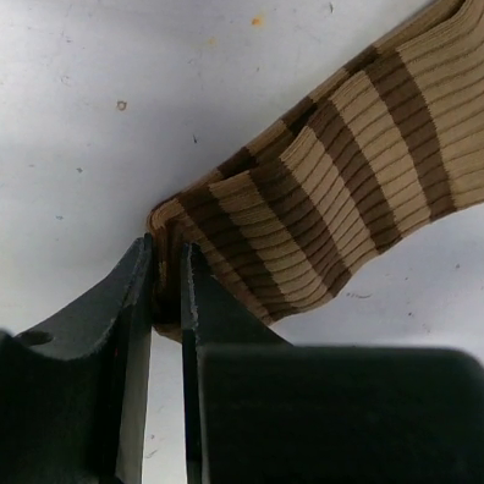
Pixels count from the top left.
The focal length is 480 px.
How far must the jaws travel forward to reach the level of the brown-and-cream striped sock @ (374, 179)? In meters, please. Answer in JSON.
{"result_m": 0.028}
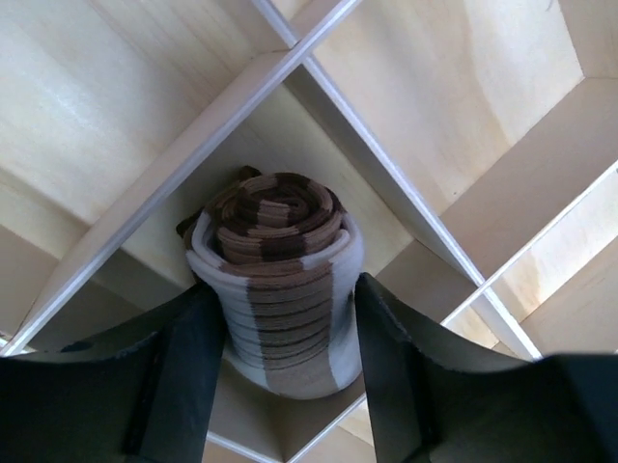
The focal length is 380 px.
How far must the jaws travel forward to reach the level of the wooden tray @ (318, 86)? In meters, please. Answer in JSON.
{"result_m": 0.011}
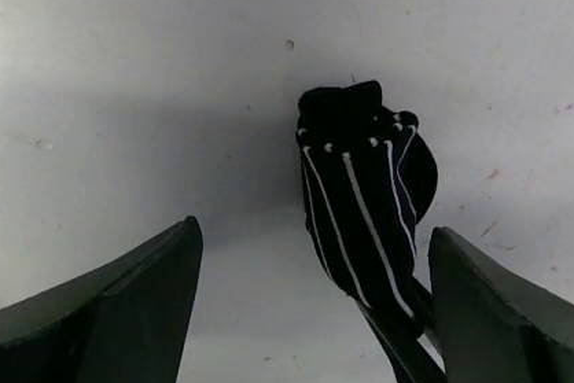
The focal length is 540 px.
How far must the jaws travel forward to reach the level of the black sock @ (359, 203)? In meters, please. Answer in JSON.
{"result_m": 0.009}
